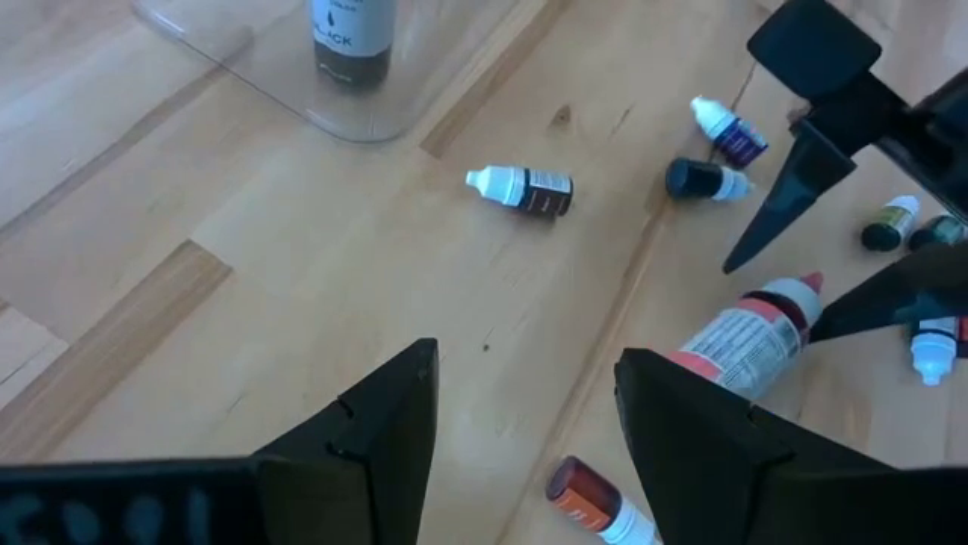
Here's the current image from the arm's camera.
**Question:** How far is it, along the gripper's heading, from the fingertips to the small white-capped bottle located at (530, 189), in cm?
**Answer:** Roughly 12.5 cm.

